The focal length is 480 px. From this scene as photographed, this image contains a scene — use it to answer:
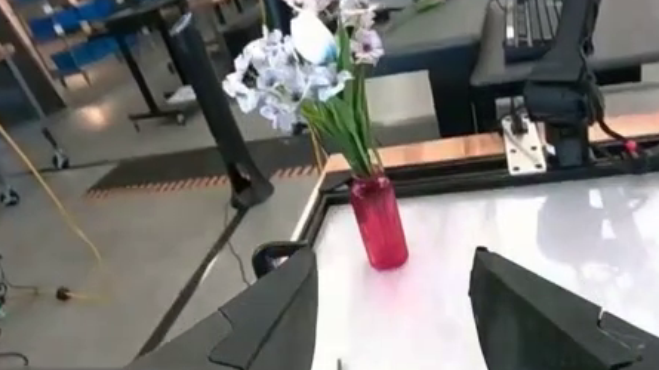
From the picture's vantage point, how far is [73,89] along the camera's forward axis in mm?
5756

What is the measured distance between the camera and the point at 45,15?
512.7cm

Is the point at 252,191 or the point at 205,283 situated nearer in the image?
the point at 205,283

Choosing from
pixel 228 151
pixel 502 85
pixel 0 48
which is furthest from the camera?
pixel 0 48

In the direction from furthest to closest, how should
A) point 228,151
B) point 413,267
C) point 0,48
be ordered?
1. point 0,48
2. point 228,151
3. point 413,267

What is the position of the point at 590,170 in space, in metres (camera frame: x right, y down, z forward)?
(0.356, -0.019, 0.635)

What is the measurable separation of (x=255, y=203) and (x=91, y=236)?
1.015 metres

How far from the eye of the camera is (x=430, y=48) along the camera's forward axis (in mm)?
902

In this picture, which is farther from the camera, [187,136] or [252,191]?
[187,136]

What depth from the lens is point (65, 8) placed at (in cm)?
517.4

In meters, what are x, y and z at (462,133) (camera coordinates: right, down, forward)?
(0.276, -0.106, 0.980)

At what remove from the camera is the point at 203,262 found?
225.5 centimetres

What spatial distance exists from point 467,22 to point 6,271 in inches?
111.68

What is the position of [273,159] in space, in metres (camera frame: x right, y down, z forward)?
(-0.345, -0.161, 3.004)

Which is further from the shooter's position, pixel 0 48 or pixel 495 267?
pixel 0 48

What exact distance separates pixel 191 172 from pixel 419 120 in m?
1.506

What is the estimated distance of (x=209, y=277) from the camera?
84.76 inches

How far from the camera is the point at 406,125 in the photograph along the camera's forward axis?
2827 mm

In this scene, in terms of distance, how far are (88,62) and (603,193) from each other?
6.036 meters

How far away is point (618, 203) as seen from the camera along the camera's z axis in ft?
1.907

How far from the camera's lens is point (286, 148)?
10.122ft

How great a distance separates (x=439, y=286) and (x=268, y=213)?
1.977m

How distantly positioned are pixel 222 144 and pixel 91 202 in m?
1.261
